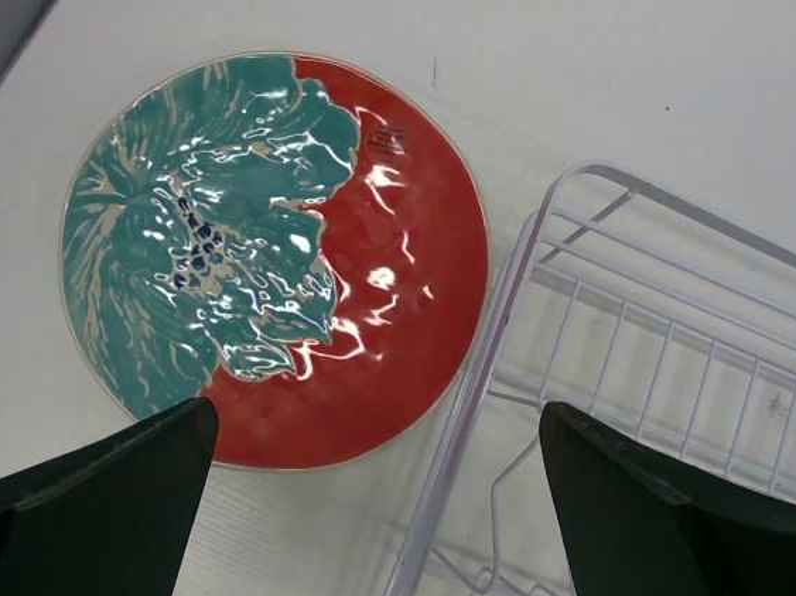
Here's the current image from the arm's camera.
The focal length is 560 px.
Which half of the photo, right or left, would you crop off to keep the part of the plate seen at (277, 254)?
right
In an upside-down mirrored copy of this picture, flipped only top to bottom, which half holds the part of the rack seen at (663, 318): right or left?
right
